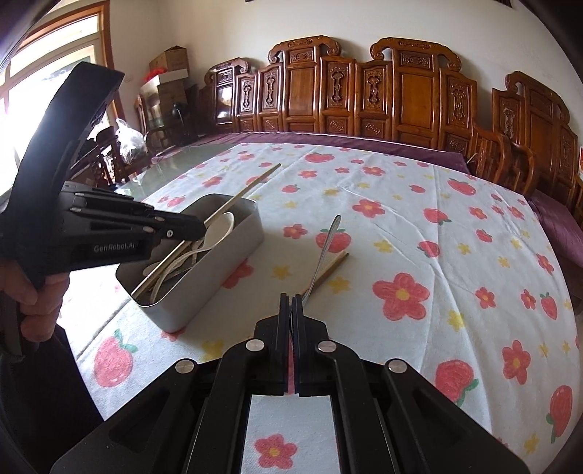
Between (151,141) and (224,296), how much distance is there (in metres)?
1.79

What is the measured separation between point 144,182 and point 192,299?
0.67m

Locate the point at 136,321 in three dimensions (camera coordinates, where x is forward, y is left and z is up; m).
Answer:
(0.233, 0.202, -0.099)

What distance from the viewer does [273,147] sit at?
2.279ft

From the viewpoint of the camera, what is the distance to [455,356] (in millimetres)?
160

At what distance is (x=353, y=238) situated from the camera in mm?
312

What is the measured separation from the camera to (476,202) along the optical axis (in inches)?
13.94

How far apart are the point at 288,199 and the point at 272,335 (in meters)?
0.35

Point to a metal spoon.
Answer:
(331, 231)

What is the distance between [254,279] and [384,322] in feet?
0.53

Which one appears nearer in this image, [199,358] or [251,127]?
[199,358]

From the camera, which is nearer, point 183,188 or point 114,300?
point 114,300

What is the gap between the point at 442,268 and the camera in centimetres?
24.7

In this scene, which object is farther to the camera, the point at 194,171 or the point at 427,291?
the point at 194,171

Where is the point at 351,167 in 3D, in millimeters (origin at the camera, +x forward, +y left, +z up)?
(506, -147, 190)

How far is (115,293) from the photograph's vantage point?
274 mm

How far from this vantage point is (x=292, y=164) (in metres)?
0.55

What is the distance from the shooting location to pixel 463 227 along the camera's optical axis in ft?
0.98
